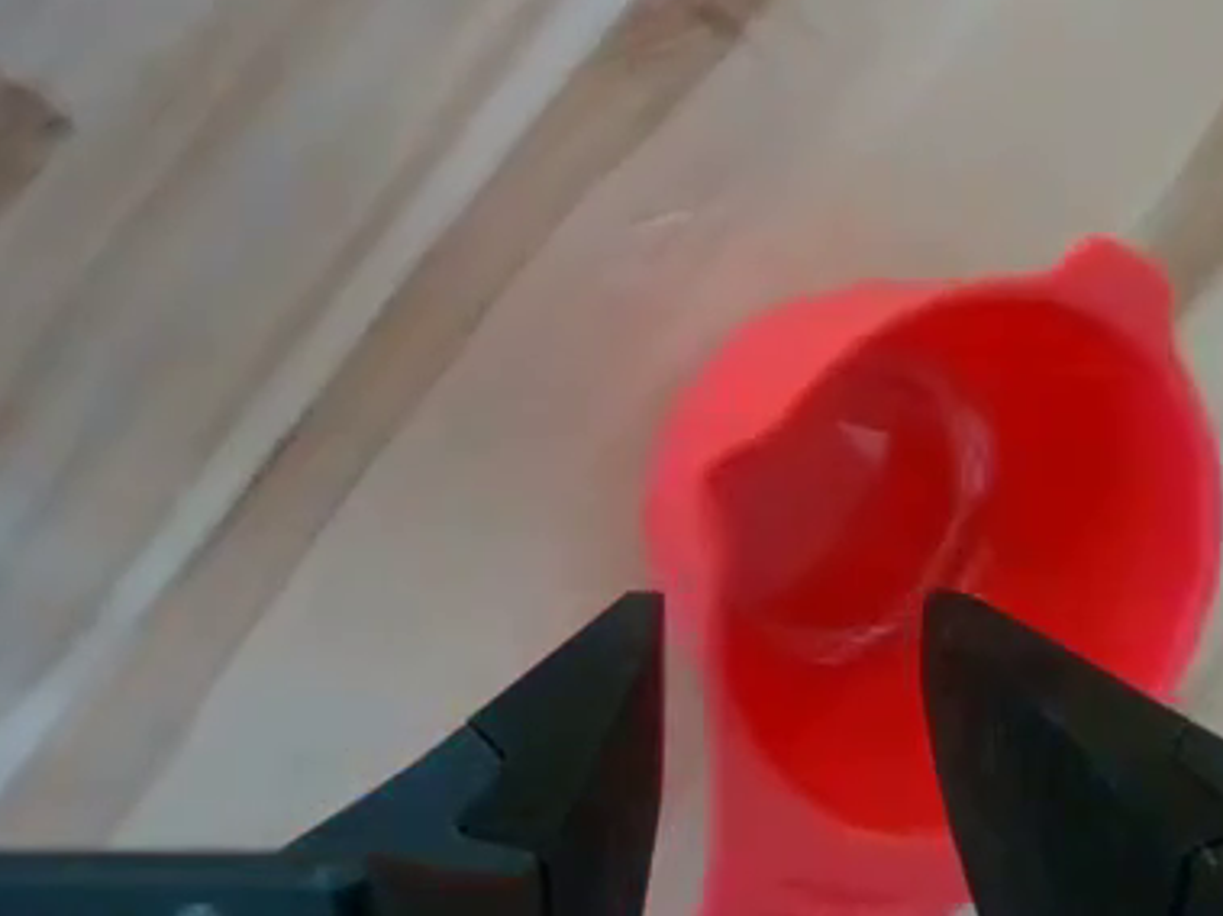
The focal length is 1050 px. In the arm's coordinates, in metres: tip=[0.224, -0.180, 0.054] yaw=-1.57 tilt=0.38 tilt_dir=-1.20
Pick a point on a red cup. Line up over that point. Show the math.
Red cup: at (950, 530)
Going straight down, the gripper lands at: (625, 492)
Gap right in the image ~ 0.053 m
Gap up in the image ~ -0.007 m
Image right, in the arm's axes = (cos(yaw), sin(yaw)) = (cos(-1.57), sin(-1.57)) = (0.001, -1.000)
Image up, in the arm's axes = (-sin(yaw), cos(yaw)) = (1.000, 0.001)
Move = gap right * image right + gap up * image up = 0.053 * (0.001, -1.000) + (-0.007) * (1.000, 0.001) = (-0.007, -0.053) m
Goal = tip + move = (0.224, -0.180) + (-0.007, -0.053) = (0.217, -0.233) m
Distance to move = sqrt((-0.007)**2 + (-0.053)**2) = 0.053 m
Lined up before moving (within 0.02 m)? 0.053 >= 0.02, so no
